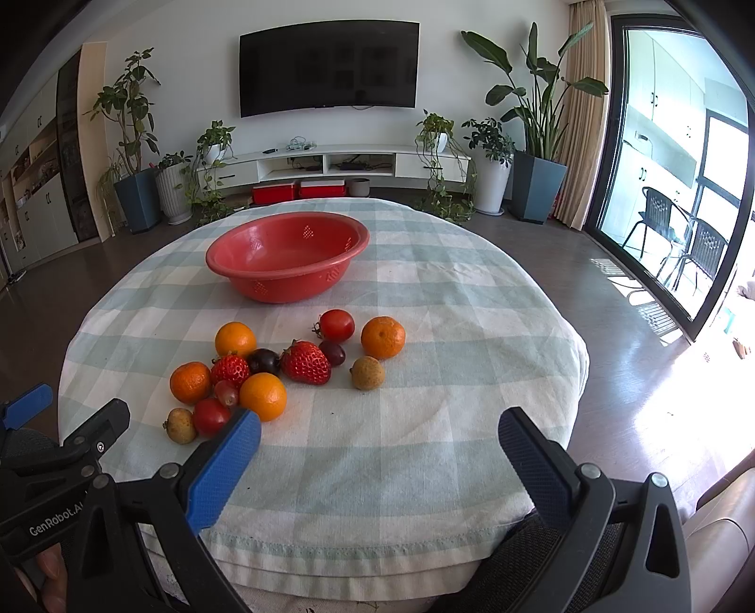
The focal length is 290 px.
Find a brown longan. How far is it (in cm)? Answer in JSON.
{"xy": [367, 372], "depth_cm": 21.8}
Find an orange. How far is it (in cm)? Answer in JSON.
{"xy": [382, 337], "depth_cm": 24.2}
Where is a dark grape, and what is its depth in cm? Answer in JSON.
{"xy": [332, 352], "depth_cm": 24.1}
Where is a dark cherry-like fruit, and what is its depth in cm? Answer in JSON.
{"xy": [263, 362], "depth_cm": 21.9}
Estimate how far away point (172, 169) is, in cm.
155.7
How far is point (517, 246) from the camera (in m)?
1.637
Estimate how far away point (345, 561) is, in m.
0.124
